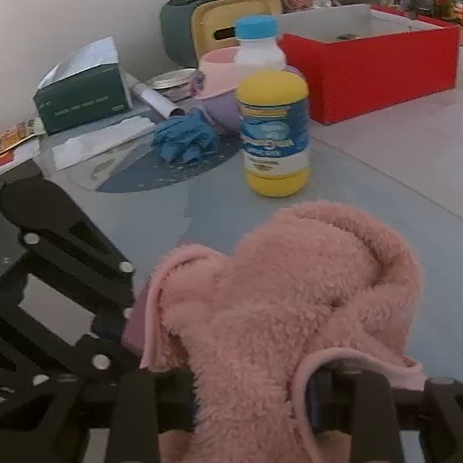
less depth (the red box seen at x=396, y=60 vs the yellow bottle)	The yellow bottle
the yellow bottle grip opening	6.1 centimeters
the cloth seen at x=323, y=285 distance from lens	12.6 centimeters
